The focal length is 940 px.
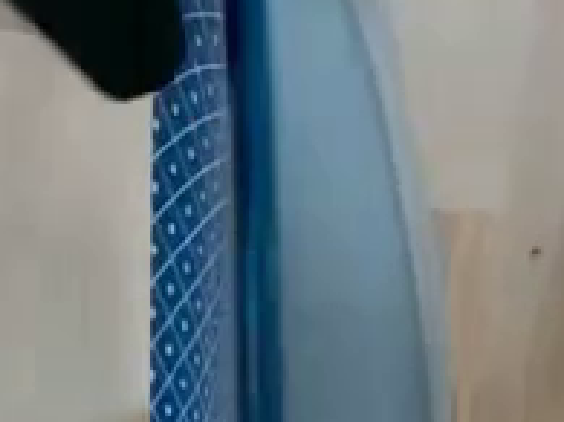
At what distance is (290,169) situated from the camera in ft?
0.214

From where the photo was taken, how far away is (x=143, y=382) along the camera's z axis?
0.267 m

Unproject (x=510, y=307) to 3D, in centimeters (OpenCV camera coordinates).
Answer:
(6.5, 2.8, 27.2)

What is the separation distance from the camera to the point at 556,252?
275mm

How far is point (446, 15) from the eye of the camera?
0.946 ft

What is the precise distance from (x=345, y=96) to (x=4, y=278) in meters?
0.224

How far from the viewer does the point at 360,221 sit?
68mm

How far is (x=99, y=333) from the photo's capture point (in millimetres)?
270

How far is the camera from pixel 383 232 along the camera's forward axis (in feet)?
0.228

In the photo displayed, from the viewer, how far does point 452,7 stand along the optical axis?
28.9cm

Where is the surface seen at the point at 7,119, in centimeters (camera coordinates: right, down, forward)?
(-8.3, -2.7, 28.3)

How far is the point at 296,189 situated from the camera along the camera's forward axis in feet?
0.214

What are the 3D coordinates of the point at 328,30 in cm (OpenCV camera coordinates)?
(0.3, -1.3, 6.8)
